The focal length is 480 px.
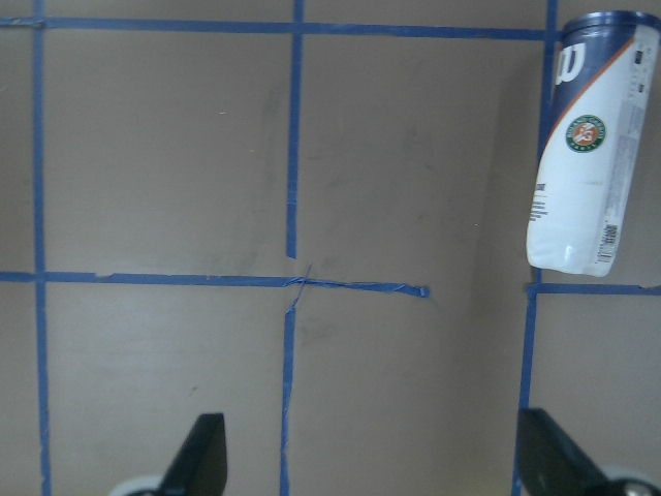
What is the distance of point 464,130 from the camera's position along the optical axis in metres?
0.453

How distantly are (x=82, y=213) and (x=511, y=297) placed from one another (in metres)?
0.423

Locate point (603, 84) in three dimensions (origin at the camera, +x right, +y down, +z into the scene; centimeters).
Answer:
(21.9, -13.3, 38.4)

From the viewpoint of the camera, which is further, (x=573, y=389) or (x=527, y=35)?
(x=573, y=389)

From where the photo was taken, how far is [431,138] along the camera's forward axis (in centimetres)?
45.4

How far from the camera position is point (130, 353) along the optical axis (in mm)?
472

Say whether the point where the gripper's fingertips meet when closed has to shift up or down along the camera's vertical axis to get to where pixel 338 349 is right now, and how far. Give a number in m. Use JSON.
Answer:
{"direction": "down", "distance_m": 0.041}

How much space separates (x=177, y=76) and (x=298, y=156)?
13.5cm

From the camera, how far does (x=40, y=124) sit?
1.476ft

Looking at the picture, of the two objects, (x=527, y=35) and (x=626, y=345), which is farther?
(x=626, y=345)

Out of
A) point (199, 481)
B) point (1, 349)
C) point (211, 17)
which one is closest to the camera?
point (199, 481)

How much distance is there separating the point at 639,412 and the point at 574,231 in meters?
0.224

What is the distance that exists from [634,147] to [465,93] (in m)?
0.150

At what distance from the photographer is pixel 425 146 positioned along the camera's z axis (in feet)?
1.490

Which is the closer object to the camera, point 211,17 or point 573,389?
point 211,17

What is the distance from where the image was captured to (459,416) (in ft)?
1.577

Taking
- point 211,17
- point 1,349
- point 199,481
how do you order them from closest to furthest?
1. point 199,481
2. point 211,17
3. point 1,349

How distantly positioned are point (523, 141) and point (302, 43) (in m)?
0.227

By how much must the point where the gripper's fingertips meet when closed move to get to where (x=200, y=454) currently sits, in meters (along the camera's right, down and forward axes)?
(-0.045, -0.006, -0.040)

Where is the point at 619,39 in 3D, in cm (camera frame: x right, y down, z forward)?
(22.8, -16.7, 37.8)

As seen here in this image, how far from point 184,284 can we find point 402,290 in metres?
0.212

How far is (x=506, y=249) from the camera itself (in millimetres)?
465

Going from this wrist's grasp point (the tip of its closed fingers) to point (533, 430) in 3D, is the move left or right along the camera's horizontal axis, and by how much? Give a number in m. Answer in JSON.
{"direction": "right", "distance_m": 0.044}

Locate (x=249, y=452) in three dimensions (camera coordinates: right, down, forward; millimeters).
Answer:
(-83, 204, 483)

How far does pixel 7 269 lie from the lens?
0.463 m

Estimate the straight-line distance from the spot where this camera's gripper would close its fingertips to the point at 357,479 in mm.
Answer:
371

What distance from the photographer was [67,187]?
0.456m
